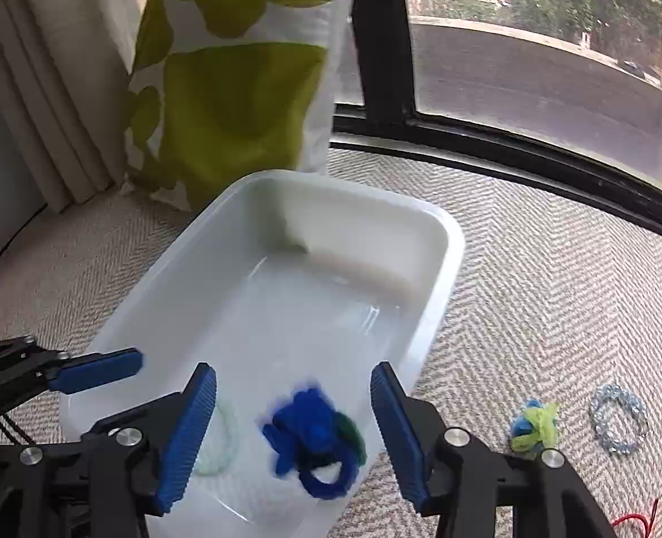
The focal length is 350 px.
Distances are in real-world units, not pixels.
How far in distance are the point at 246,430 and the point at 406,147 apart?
0.392 meters

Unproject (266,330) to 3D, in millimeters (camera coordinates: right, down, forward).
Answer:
(-54, 52, 284)

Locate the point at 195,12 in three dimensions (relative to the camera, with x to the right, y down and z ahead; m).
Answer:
(-0.136, -0.285, 0.280)

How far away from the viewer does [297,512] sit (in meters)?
0.188

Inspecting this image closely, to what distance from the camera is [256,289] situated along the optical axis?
31.2 cm

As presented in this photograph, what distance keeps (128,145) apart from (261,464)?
0.461 metres

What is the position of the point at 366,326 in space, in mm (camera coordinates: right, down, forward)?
(29, 46, 274)

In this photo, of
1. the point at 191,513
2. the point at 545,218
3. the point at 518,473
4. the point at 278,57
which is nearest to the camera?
the point at 518,473

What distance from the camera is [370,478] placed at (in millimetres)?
200

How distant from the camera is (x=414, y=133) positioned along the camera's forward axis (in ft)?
1.438

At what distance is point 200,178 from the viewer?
1.047ft

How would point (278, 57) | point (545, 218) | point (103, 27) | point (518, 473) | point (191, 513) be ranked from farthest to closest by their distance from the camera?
point (103, 27)
point (545, 218)
point (278, 57)
point (191, 513)
point (518, 473)

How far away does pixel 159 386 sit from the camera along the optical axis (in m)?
0.255

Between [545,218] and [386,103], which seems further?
[386,103]

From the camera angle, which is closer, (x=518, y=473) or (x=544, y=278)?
(x=518, y=473)

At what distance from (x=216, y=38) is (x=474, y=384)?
39.4 cm

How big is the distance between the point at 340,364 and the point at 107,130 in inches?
20.56

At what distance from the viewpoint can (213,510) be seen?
0.623 feet

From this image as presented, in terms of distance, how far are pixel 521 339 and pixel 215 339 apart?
25.9 cm

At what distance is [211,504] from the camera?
0.193 metres

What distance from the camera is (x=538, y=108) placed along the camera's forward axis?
0.353 meters

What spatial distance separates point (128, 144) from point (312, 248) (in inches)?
13.27

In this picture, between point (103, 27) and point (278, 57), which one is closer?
point (278, 57)
